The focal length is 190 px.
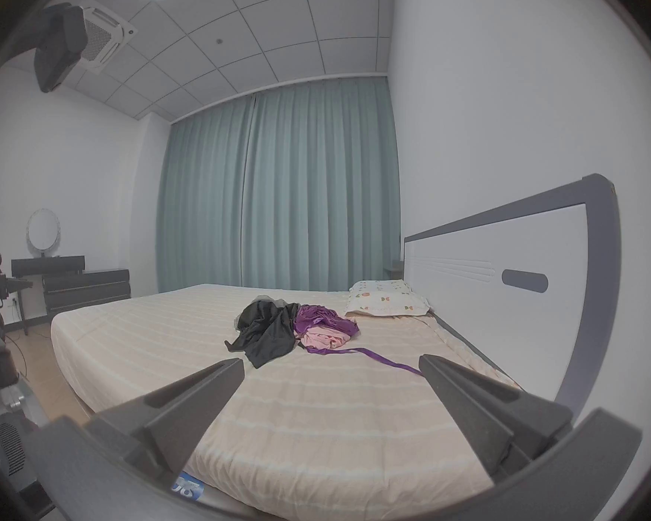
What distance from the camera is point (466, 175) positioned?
1.905ft

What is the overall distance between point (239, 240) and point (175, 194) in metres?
1.348

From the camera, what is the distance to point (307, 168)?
6.318 ft

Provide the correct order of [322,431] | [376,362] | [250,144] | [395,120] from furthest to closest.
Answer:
[250,144] → [395,120] → [376,362] → [322,431]

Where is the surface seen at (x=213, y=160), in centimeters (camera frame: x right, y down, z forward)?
(-143.8, -129.1, 210.3)

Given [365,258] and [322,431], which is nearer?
[322,431]

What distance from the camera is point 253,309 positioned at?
736mm

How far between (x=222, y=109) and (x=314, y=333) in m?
3.114

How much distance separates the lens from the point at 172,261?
2.277m

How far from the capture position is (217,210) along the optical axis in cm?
210.7

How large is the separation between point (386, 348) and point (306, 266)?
4.720 feet

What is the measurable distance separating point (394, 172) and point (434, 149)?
987mm

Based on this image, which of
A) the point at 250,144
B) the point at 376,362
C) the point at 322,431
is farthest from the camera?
the point at 250,144

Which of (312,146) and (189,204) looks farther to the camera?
(189,204)

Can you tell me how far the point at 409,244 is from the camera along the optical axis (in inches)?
54.18

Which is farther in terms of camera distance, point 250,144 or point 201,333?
point 250,144

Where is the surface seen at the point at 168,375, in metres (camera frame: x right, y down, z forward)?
(-0.428, 0.309, 0.383)

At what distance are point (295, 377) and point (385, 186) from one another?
1.857 metres

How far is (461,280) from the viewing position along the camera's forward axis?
2.051ft

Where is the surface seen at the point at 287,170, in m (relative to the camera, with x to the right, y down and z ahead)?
(-0.412, -0.970, 1.959)

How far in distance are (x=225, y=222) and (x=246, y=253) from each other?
1.514ft

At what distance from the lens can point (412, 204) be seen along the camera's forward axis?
1.350 meters

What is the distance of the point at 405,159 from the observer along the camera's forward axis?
1.472 metres
